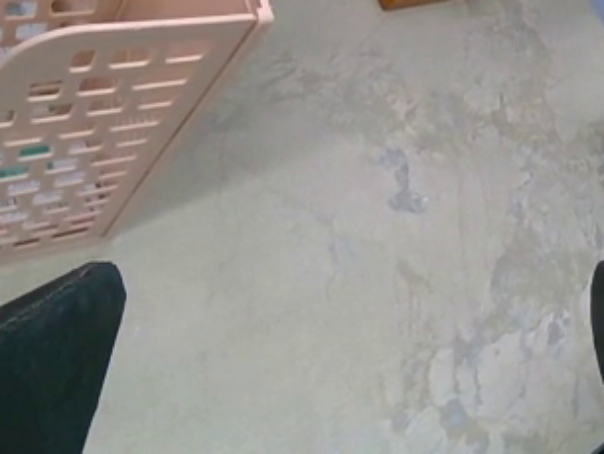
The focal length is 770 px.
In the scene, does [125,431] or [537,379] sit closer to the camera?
[125,431]

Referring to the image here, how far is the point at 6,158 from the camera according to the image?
1.073ft

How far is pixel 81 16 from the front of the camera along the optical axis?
0.39 m

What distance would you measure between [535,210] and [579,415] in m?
0.18

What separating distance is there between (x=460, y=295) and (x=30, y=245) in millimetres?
319

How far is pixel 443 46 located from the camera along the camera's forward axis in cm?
68.5

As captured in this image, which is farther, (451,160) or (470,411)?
(451,160)

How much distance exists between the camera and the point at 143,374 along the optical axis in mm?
495

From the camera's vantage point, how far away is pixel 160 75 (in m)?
0.29

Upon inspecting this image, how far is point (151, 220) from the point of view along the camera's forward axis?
525mm

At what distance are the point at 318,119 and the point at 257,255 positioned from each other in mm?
125

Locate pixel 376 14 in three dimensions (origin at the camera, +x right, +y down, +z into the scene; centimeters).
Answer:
(6.5, -18.7, 66.2)

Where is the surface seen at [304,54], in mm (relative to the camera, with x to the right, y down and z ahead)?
(3, -140, 617)

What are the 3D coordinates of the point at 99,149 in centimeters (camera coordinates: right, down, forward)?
(-8.8, -3.5, 34.8)

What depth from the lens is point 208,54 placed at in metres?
0.29

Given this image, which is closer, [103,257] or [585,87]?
[103,257]

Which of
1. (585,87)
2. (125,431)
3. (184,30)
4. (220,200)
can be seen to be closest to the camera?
(184,30)

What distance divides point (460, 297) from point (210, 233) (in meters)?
0.21

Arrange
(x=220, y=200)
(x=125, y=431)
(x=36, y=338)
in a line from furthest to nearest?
(x=220, y=200)
(x=125, y=431)
(x=36, y=338)

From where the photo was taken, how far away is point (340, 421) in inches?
21.17

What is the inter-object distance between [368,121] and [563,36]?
11.09 inches

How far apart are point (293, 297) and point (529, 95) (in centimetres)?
32.6

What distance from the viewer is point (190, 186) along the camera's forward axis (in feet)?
1.78
